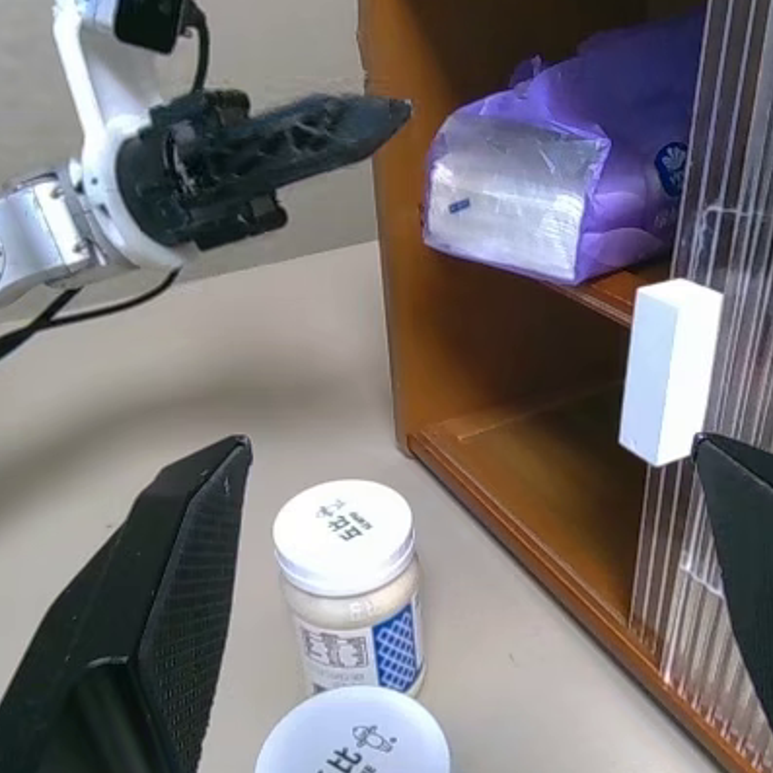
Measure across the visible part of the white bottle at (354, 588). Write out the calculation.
Physical size ≈ 4.6 cm
Opposite edges: (285, 592), (417, 585)
Size in the image = √((417 - 285)² + (592 - 585)²) = 132 px
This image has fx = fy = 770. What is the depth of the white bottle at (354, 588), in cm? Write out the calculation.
Distance from the camera = focal length × physical size / size in the image = 770 × 4.6 / 132 = 26.8 cm
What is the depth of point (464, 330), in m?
0.408
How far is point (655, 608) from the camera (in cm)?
28.3
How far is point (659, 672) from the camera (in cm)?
28.2
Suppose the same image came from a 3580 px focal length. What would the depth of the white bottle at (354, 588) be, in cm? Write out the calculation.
Distance from the camera = focal length × physical size / size in the image = 3580 × 4.6 / 132 = 124.8 cm
